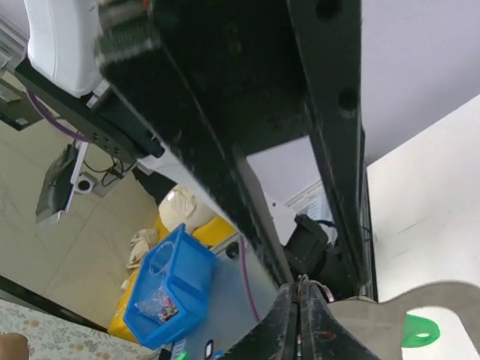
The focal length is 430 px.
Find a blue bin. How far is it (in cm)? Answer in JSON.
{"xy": [187, 256], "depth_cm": 95.6}
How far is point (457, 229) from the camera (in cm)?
55.3
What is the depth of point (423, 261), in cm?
56.3
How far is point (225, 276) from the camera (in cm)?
94.5
